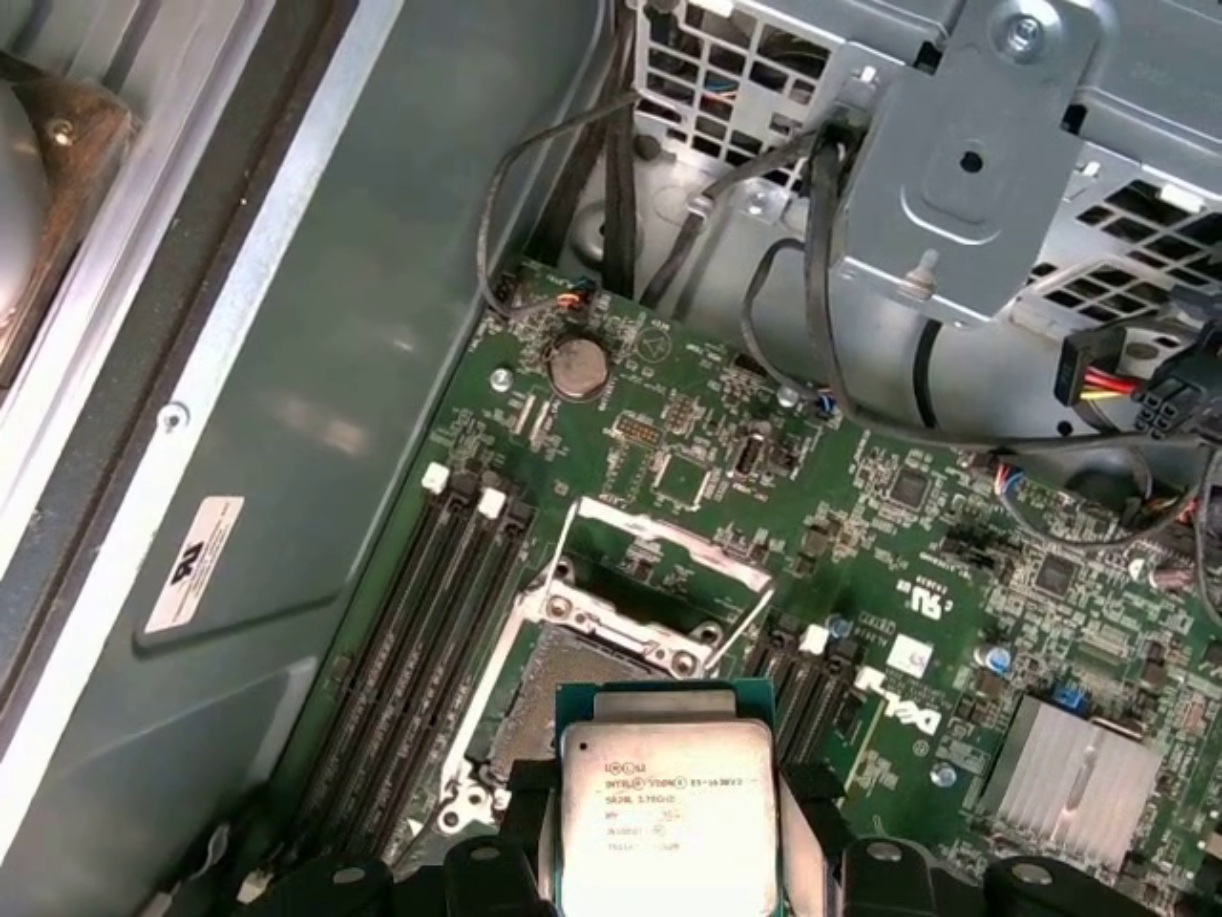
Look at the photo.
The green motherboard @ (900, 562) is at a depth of 10 in.
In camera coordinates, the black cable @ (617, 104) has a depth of 10 in.
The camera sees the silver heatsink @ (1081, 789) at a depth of 10 in.
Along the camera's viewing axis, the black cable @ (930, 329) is 11 in out.
